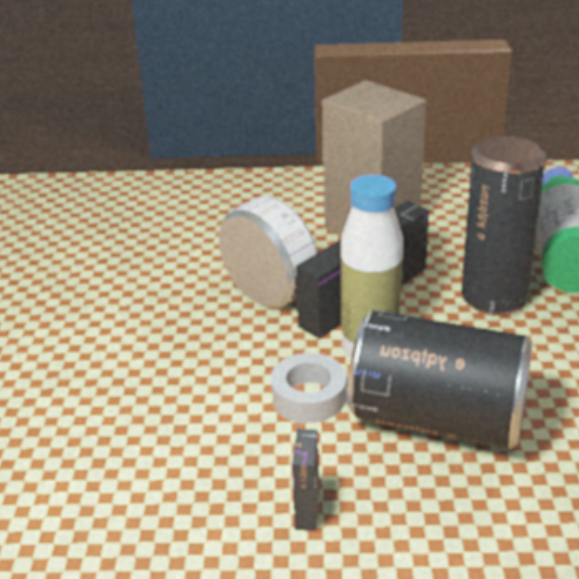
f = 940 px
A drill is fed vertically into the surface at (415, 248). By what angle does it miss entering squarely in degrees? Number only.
90

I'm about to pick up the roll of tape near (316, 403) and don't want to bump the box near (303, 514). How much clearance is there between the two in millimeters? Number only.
63

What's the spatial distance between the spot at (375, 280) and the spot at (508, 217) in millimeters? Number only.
114

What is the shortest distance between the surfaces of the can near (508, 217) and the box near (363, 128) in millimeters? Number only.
83

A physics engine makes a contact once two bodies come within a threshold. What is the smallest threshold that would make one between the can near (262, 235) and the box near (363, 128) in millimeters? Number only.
89

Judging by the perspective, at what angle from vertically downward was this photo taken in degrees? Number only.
55

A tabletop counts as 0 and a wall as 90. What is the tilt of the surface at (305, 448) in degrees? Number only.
1

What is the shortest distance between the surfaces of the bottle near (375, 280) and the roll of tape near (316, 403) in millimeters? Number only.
27

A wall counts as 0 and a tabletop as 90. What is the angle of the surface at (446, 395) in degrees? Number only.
25

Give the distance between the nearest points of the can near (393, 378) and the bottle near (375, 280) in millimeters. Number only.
10

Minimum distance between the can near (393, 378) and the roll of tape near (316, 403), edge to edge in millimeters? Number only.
10

